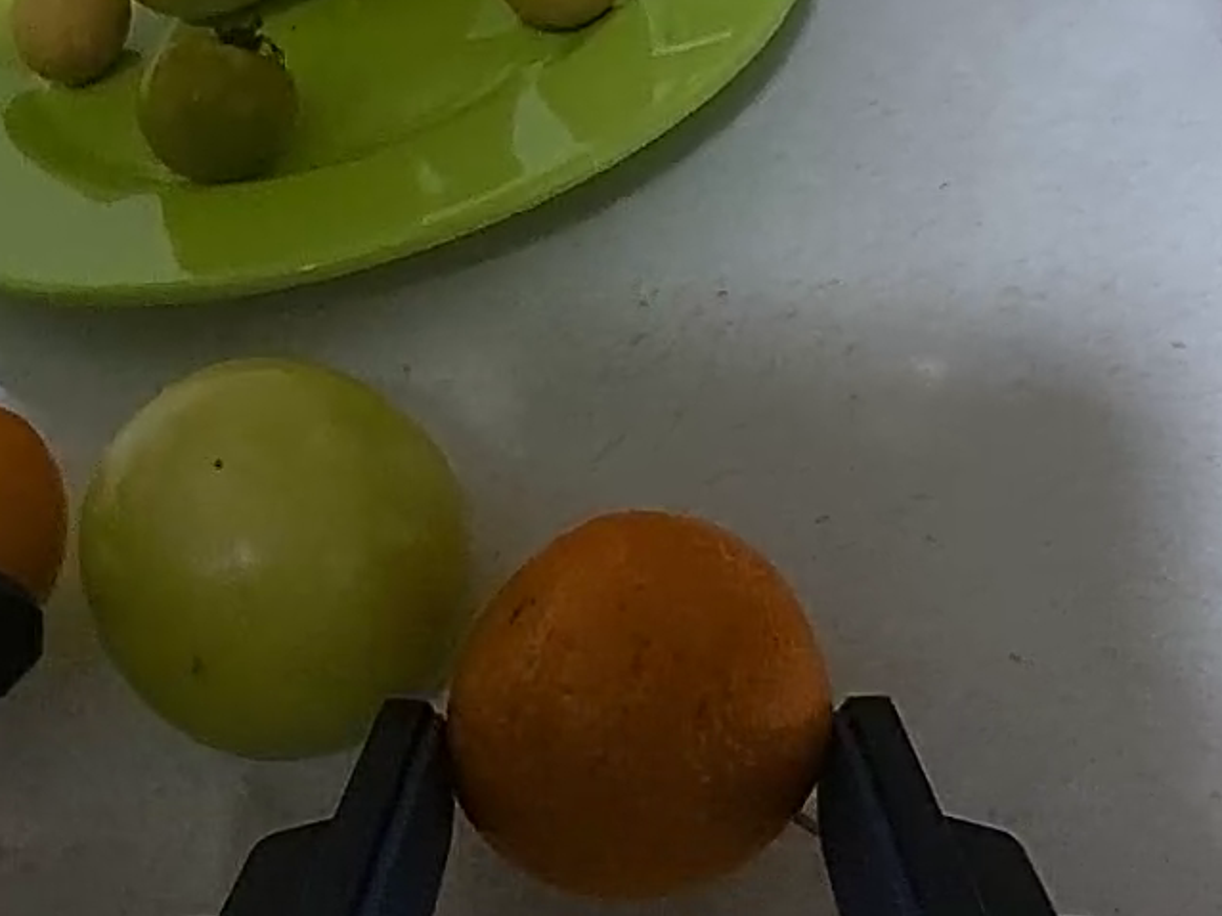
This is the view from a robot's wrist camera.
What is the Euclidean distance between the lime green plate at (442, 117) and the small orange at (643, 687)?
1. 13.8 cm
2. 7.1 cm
1.
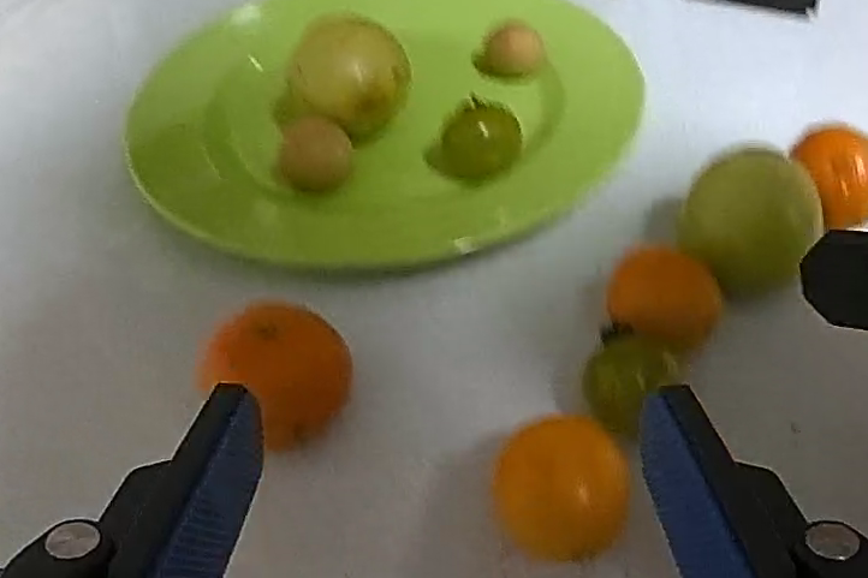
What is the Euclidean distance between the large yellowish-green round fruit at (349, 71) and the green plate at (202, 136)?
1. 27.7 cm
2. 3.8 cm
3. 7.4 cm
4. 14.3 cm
3.
